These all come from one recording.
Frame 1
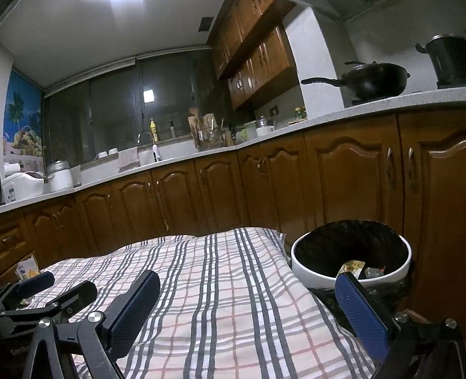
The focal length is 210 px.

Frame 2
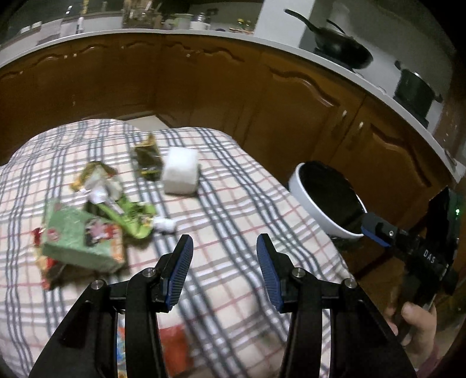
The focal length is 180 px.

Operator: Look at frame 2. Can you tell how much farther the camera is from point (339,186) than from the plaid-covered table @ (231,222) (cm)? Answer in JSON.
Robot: {"answer_cm": 15.3}
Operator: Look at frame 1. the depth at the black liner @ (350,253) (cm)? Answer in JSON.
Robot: {"answer_cm": 35.4}
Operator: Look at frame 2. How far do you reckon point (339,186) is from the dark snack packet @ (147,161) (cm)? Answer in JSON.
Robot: {"answer_cm": 41.8}
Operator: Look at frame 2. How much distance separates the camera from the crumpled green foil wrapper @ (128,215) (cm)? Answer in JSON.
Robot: {"answer_cm": 17.8}
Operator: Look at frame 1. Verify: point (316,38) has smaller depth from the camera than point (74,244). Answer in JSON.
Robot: {"answer": true}
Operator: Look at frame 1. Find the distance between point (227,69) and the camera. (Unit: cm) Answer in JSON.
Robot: {"answer_cm": 199.8}
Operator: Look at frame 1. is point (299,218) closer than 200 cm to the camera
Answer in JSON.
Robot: {"answer": true}
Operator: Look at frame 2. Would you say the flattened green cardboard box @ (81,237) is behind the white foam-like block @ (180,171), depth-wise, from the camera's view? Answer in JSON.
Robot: {"answer": false}
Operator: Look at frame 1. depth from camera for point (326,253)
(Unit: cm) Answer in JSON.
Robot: {"answer_cm": 36.2}
